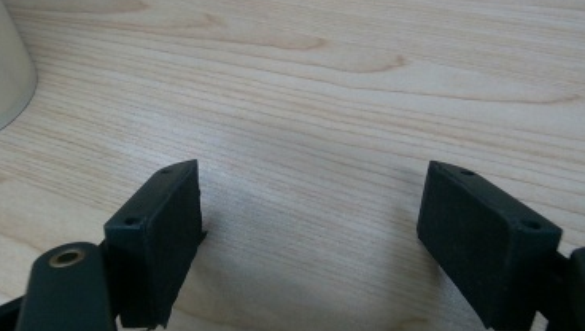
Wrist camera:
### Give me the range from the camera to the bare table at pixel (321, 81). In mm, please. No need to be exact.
about 135 millimeters

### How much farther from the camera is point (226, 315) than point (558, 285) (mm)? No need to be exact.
about 30 millimeters

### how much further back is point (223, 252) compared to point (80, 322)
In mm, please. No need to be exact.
about 55 millimeters

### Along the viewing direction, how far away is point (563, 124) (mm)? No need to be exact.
about 128 millimeters

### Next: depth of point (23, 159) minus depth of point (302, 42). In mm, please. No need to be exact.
about -32 millimeters

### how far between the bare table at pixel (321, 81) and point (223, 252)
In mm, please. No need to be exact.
about 74 millimeters

